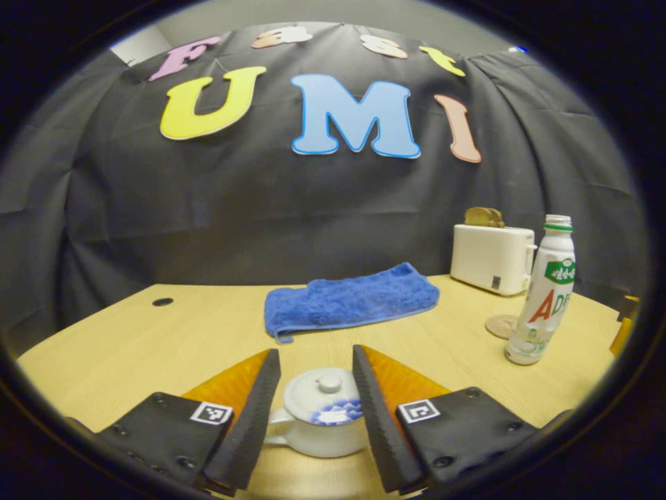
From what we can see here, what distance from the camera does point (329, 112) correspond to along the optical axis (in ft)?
1.616

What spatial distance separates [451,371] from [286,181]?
0.542 metres

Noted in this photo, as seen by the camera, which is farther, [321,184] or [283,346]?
[321,184]

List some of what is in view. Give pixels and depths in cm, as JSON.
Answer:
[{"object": "table", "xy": [144, 347], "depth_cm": 22.5}, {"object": "teapot", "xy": [321, 417], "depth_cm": 8.0}]

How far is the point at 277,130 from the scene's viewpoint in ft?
1.609

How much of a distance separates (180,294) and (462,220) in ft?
2.762

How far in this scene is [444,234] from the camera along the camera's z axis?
0.589m

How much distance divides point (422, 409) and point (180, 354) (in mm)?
325

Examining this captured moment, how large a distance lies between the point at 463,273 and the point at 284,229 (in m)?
0.490

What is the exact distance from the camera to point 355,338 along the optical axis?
12.24 inches

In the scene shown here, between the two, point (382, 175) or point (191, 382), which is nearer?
point (191, 382)

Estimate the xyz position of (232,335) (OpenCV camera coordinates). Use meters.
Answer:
(-0.161, 0.156, 0.311)

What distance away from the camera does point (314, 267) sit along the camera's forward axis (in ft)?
1.886

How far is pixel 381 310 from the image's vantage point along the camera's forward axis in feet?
1.227

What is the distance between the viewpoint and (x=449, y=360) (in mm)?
225

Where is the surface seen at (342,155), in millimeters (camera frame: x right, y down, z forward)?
(27, -269, 522)

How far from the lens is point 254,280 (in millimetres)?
574

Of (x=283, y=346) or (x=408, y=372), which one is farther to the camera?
(x=283, y=346)
